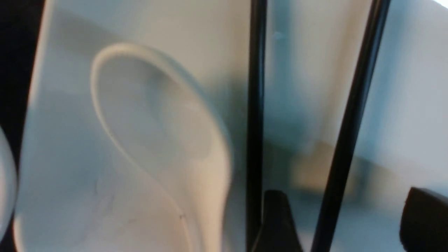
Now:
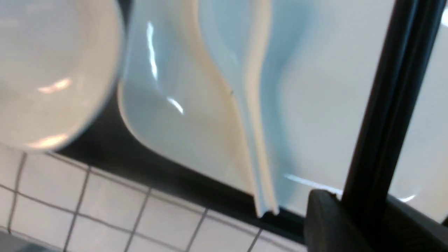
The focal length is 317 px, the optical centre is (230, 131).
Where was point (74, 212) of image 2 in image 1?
out of view
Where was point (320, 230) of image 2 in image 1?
on the gripper
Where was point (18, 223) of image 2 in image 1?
out of view
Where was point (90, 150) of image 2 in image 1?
out of view
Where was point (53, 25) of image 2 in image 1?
out of view
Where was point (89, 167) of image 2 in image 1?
out of view
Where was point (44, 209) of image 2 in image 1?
out of view
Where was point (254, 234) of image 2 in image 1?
out of view
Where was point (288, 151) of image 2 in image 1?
out of view
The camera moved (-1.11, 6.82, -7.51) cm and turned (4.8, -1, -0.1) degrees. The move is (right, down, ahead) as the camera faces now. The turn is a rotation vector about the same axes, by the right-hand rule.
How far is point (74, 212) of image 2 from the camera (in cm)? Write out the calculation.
In image 1: out of view, so can't triangulate
Depth by eye ≈ 25.1 cm
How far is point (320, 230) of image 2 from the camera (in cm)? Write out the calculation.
In image 1: it moves with the camera, so can't triangulate
Depth by eye ≈ 8.6 cm
